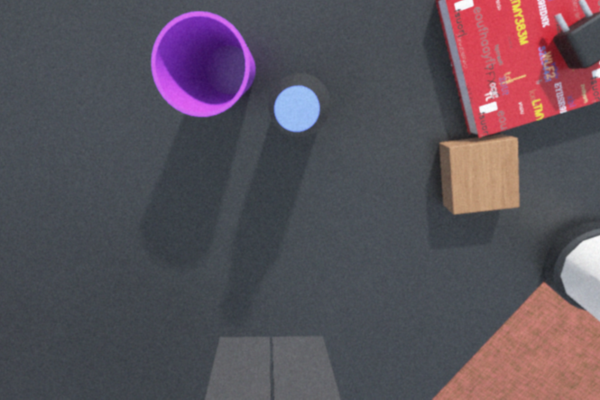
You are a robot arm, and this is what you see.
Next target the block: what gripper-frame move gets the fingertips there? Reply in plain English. Approximately 19.6 centimetres to the right, 2.8 centimetres up and 27.9 centimetres forward.
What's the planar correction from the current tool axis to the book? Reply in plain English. The offset is 22.0 centimetres to the right and 13.7 centimetres up.
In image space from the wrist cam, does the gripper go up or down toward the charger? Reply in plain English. Up in the wrist-cam view.
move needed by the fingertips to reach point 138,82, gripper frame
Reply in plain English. 13.8 centimetres to the left, 12.0 centimetres up and 33.5 centimetres forward in the hand's frame.
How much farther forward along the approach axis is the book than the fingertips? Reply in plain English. Estimated 26.7 centimetres.
